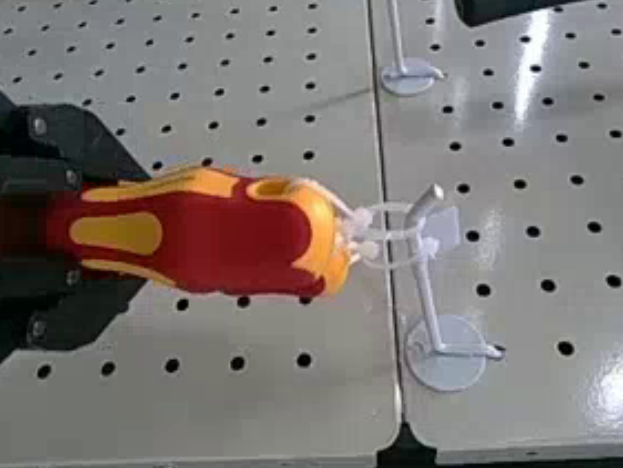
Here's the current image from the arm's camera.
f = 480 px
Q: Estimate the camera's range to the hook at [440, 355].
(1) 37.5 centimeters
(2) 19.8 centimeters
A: 2
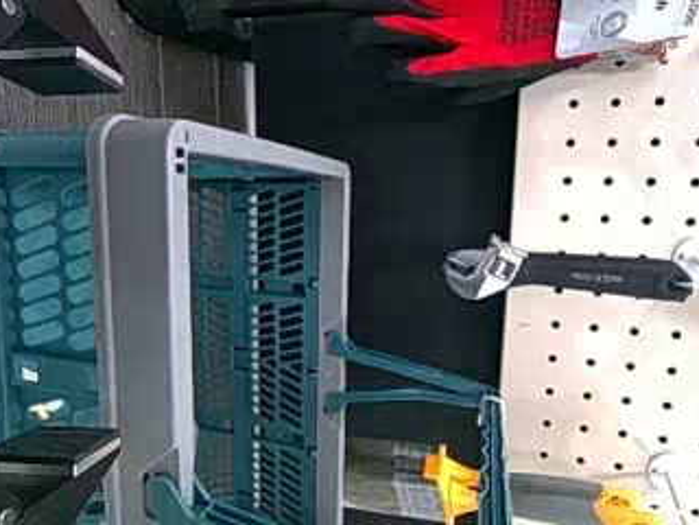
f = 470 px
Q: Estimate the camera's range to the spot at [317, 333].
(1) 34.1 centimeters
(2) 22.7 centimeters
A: 1
